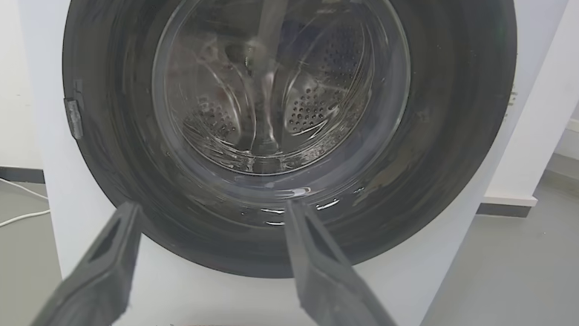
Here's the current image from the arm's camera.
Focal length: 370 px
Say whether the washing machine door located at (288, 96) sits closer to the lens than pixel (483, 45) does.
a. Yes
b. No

b

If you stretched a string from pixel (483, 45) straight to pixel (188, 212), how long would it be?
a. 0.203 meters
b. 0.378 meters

b

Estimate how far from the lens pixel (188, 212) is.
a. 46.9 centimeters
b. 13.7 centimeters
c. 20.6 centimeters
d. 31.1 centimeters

a

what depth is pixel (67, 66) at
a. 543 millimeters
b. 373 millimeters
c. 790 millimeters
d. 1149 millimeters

b

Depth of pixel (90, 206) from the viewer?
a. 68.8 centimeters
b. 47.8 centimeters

b

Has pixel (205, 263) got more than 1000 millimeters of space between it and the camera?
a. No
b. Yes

a

